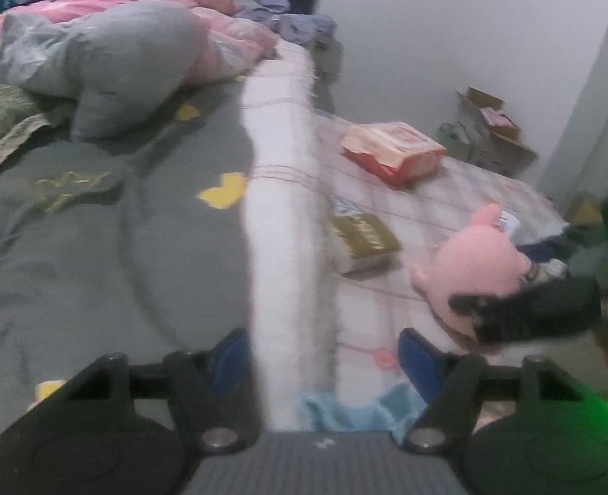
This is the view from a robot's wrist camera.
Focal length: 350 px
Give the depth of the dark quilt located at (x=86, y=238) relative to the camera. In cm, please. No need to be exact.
23 centimetres.
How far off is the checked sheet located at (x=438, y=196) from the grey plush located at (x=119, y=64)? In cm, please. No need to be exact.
48 centimetres.
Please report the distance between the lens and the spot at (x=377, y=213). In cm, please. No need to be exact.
43 centimetres.
